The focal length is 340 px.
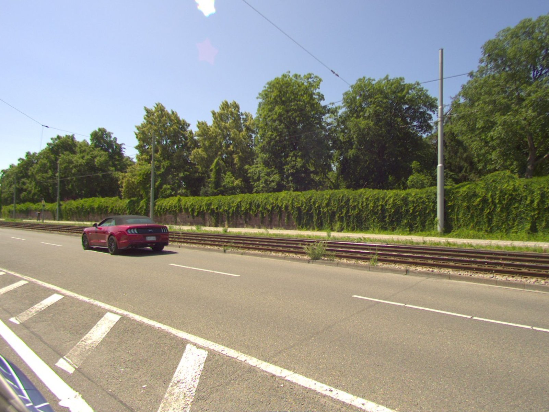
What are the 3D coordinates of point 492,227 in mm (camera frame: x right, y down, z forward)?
(11459, 1074, 17605)

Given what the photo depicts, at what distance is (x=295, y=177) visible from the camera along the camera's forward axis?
2977 centimetres

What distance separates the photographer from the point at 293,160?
2945 cm

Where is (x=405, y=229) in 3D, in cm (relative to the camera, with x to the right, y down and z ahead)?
(799, 140, 2057)

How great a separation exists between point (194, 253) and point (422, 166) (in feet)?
79.4

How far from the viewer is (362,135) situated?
111 feet

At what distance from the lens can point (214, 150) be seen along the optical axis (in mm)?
42081

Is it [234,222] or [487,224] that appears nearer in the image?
[487,224]

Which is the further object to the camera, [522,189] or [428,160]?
[428,160]

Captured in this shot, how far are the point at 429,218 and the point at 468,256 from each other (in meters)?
8.41

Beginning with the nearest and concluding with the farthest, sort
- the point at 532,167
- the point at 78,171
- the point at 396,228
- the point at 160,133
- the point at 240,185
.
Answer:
the point at 396,228, the point at 532,167, the point at 240,185, the point at 160,133, the point at 78,171

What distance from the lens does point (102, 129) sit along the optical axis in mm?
71077

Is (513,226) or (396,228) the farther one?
(396,228)

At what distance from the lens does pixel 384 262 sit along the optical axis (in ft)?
34.5

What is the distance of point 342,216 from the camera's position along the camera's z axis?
23.7m

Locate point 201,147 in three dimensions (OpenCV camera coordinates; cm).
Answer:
(-962, -750, 4567)

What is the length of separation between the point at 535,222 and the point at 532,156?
10.6 meters

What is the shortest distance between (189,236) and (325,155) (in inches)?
763

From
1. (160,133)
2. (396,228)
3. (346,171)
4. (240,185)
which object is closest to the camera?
(396,228)

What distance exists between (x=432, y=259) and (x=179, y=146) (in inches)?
1593

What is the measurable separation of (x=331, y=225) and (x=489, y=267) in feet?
47.8

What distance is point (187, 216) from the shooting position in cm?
3600

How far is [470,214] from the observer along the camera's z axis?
59.8 feet
